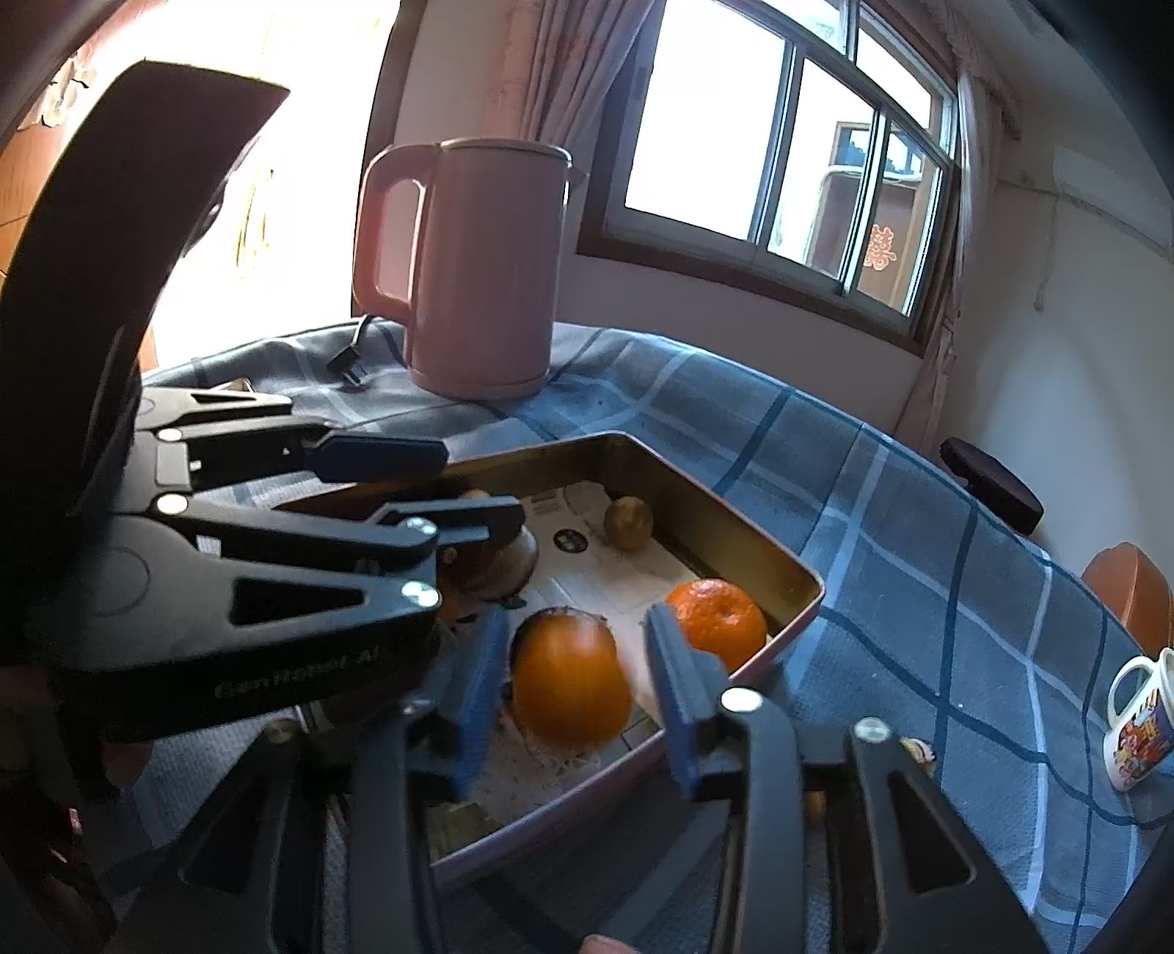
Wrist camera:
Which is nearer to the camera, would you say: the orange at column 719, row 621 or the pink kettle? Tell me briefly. The nearer one is the orange.
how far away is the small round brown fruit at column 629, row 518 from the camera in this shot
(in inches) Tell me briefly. Depth: 9.1 inches.
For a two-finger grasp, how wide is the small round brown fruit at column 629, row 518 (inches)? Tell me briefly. Probably around 1.0 inches.
